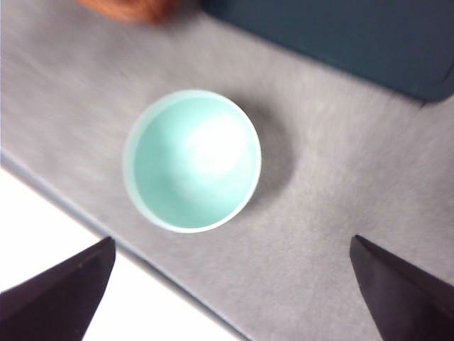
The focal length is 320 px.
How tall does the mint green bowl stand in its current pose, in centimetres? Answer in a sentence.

As it sits, the mint green bowl is 5.5 cm tall.

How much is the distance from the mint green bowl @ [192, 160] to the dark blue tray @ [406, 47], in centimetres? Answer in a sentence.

The dark blue tray @ [406, 47] lies at a distance from the mint green bowl @ [192, 160] of about 22.7 cm.

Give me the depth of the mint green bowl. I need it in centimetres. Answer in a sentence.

From the viewpoint of this photo, the mint green bowl is 32.9 cm away.

